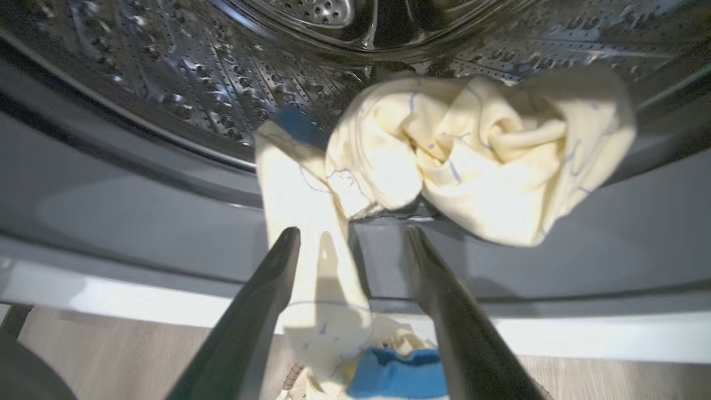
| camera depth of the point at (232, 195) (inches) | 7.0 |
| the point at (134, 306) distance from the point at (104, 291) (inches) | 0.9 |
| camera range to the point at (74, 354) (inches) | 21.1 |
